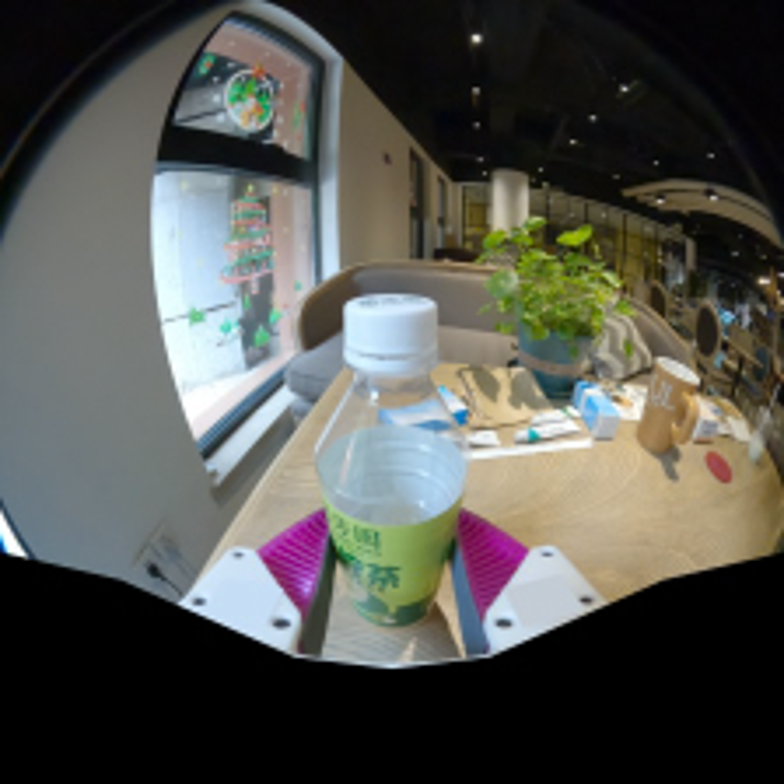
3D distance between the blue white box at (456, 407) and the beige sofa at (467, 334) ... 41.8 inches.
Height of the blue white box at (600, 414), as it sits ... 1.7 inches.
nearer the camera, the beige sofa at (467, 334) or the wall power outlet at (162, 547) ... The wall power outlet.
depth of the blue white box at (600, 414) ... 14.1 inches.
